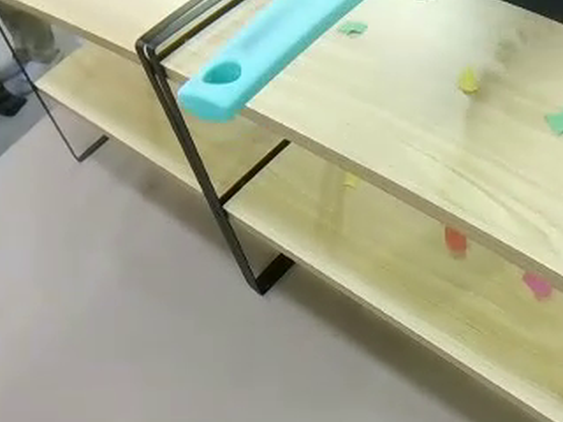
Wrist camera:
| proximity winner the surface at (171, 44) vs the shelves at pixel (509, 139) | The shelves at pixel (509, 139) |
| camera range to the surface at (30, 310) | 80.7 cm |
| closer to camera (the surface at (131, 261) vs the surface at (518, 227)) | The surface at (518, 227) |
